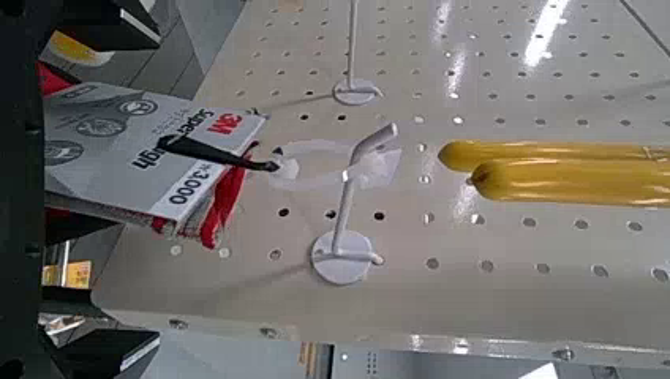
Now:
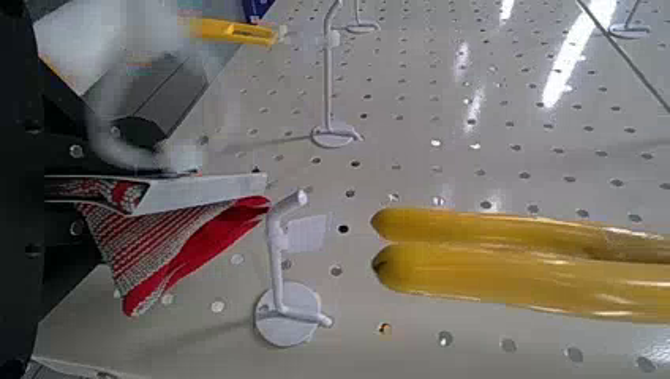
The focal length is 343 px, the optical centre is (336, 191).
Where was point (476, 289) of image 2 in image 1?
[567, 191]
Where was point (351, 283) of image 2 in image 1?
[395, 226]
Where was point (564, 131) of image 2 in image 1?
[574, 79]
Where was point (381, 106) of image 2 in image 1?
[396, 62]
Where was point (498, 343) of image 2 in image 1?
[533, 267]
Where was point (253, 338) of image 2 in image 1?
[313, 279]
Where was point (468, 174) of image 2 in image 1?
[488, 123]
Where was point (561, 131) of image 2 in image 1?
[570, 79]
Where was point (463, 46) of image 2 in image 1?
[468, 0]
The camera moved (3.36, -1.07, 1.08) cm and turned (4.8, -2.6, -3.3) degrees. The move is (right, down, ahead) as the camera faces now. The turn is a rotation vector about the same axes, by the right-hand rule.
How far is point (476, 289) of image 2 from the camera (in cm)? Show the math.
In image 1: (567, 191)
Lens distortion: small
Corrected for the turn = (567, 191) rotated by (-4.8, 2.6, 3.3) degrees = (590, 235)
Shift in x = 590 - 476 = 114 px
Pixels from centre = 590 - 336 = 254 px
Depth = (focal length * move right - pixels from centre * move ahead) / shift = (343 * 3.36 - 254 * 1.08) / 114 = (1152.48 - 274.32) / 114 = 878.16 / 114 = 7.7 cm
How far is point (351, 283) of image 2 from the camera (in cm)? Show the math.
In image 1: (395, 226)
Lens distortion: small
Corrected for the turn = (395, 226) rotated by (-4.8, 2.6, 3.3) degrees = (409, 260)
Shift in x = 409 - 351 = 58 px
Pixels from centre = 409 - 336 = 73 px
Depth = (focal length * move right - pixels from centre * move ahead) / shift = (343 * 3.36 - 73 * 1.08) / 58 = (1152.48 - 78.84) / 58 = 1073.64 / 58 = 18.5 cm
